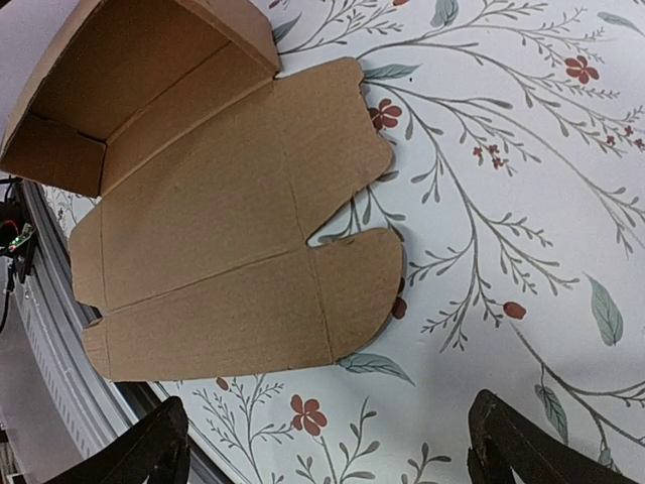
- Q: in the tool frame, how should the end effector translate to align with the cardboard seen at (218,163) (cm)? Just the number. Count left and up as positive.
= [+5.6, +5.1]
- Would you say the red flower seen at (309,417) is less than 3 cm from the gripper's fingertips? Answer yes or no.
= no
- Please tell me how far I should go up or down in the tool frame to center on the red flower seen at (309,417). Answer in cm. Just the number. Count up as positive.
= -3.9
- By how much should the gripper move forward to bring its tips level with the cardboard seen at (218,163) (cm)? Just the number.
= 11.1
